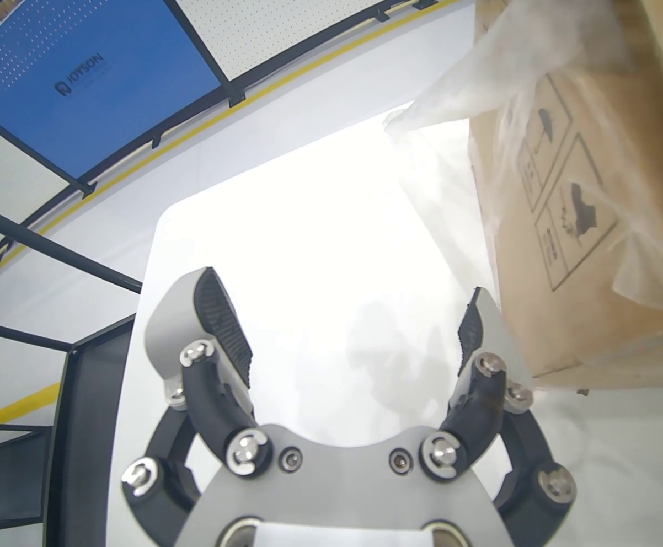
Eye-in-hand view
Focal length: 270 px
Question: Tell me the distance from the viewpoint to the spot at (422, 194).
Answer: The camera is separated from the spot at (422, 194) by 26.4 cm.

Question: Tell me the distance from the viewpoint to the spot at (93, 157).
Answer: The camera is separated from the spot at (93, 157) by 200.2 cm.

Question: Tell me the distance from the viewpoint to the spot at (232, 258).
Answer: The camera is separated from the spot at (232, 258) by 32.3 cm.

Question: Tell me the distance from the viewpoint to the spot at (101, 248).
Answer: The camera is separated from the spot at (101, 248) by 169.5 cm.

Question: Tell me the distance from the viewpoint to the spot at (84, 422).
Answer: The camera is separated from the spot at (84, 422) by 58.0 cm.

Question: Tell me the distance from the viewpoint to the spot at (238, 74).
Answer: The camera is separated from the spot at (238, 74) by 182.4 cm.

